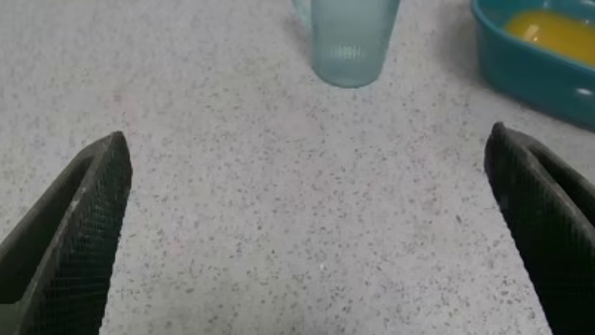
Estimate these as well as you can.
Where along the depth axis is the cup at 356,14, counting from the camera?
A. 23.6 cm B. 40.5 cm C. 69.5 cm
B
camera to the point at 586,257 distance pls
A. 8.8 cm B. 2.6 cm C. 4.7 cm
A
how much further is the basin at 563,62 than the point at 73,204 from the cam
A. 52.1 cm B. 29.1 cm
B
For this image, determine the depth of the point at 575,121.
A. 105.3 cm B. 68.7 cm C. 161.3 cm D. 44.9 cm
D
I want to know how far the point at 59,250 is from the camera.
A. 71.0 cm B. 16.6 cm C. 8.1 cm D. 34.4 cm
C
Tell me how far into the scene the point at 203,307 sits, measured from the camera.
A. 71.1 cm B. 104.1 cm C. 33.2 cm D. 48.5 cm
C
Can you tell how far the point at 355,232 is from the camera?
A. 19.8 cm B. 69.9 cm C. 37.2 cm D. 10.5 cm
C
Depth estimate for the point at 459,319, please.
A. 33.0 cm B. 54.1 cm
A
